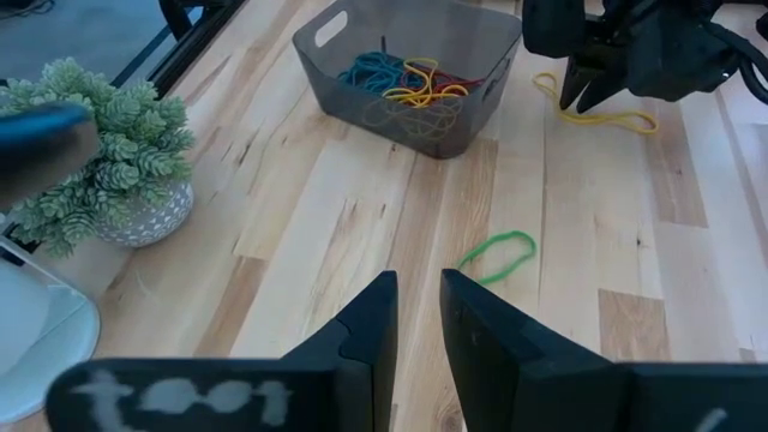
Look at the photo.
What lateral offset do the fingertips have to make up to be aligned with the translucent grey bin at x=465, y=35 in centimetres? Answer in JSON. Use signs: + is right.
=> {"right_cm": 7.1}
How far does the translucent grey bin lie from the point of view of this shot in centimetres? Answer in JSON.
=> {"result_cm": 40.9}
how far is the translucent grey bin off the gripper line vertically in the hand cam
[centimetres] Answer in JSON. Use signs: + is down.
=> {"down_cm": -10.0}
